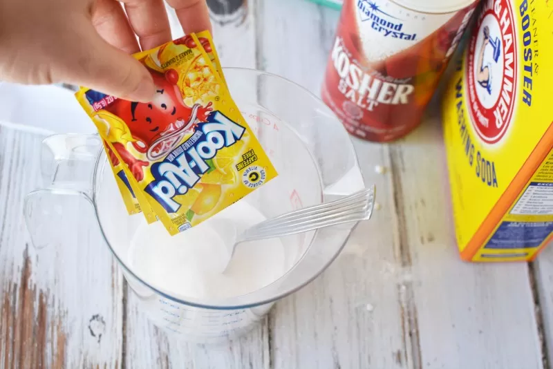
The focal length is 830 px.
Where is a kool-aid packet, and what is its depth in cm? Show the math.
Position in the image: (182, 137)
Opposite edges: (144, 51), (213, 214)
Apparent size = √((213 − 144)² + (214 − 51)²) = 177 px
True size ≈ 9.4 cm
Distance from the camera = focal length × true size ÷ apparent size = 830 × 9.4 ÷ 177 = 44.1 cm
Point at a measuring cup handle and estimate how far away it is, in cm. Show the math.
Position in the image: (61, 184)
Opposite edges: (33, 244), (83, 135)
Apparent size = √((83 − 33)² + (244 − 135)²) = 120 px
True size ≈ 6.6 cm
Distance from the camera = focal length × true size ÷ apparent size = 830 × 6.6 ÷ 120 = 45.6 cm
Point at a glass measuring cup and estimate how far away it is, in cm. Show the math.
Position in the image: (295, 187)
Opposite edges: (35, 245), (359, 171)
Apparent size = √((359 − 35)² + (245 − 171)²) = 332 px
True size ≈ 19.0 cm
Distance from the camera = focal length × true size ÷ apparent size = 830 × 19.0 ÷ 332 = 47.5 cm
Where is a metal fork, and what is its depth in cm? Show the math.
Position in the image: (313, 218)
Opposite edges: (236, 240), (374, 201)
Apparent size = √((374 − 236)² + (240 − 201)²) = 143 px
True size ≈ 7.6 cm
Distance from the camera = focal length × true size ÷ apparent size = 830 × 7.6 ÷ 143 = 44.1 cm
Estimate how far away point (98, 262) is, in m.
0.540
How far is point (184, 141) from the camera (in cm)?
44.2
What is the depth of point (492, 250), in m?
0.547
